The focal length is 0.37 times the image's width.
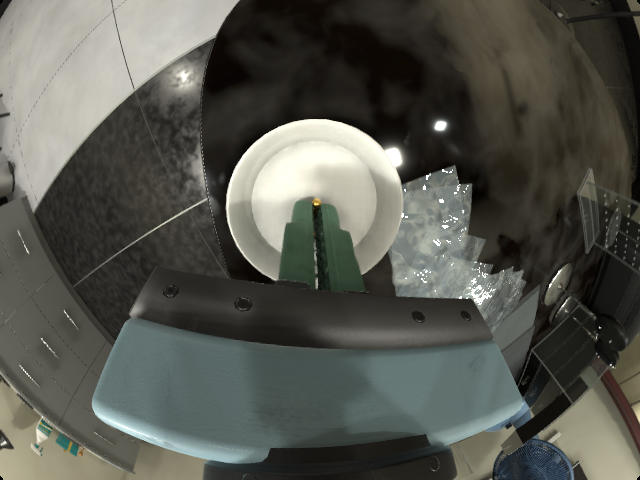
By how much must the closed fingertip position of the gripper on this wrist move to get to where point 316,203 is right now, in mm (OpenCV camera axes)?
(2, -6, -11)

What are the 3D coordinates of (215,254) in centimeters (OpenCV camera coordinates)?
(-46.2, 6.4, 99.0)

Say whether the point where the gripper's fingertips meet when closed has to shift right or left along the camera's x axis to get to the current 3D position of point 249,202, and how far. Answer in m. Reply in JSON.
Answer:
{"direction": "left", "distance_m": 0.040}

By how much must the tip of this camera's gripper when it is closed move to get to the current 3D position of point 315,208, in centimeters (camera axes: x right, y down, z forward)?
(0.1, -0.4, -0.7)

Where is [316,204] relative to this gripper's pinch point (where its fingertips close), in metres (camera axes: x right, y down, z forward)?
(0.002, -0.006, -0.011)

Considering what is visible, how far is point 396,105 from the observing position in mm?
132

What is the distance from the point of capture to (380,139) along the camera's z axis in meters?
0.141

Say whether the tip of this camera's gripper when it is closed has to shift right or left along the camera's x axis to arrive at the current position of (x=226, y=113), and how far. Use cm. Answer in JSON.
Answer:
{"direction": "left", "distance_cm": 5.4}

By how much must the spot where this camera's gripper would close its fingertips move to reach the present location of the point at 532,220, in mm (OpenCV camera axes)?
(223, -5, 26)

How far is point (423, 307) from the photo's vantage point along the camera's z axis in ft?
0.227

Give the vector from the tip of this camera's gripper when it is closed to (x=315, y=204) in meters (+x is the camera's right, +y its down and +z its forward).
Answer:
(0.002, -0.006, -0.011)

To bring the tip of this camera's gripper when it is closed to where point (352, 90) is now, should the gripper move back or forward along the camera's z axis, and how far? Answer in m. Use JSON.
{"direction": "back", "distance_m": 0.025}

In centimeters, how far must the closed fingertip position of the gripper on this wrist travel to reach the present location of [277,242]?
3.1

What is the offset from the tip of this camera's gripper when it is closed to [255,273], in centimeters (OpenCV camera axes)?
(-4.4, 4.1, 2.2)

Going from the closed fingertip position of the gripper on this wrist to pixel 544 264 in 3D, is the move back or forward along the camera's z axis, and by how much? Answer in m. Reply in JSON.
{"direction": "forward", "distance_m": 0.055}

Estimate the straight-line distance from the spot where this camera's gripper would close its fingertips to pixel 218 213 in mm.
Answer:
65

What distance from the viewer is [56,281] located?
0.845 m
